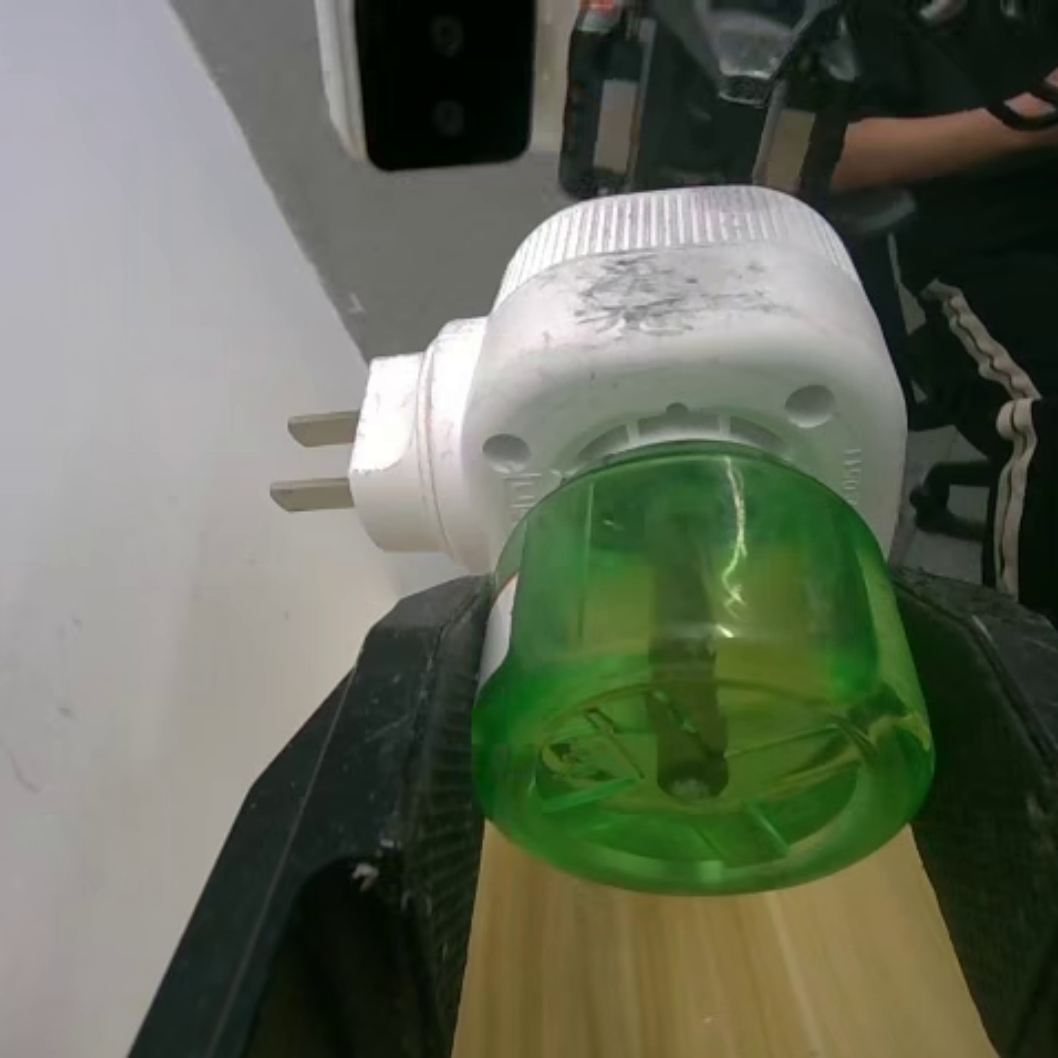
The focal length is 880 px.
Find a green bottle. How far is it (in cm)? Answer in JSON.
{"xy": [704, 720], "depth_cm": 7.3}
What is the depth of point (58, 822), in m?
0.276
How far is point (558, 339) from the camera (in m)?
0.090
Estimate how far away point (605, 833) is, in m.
0.082
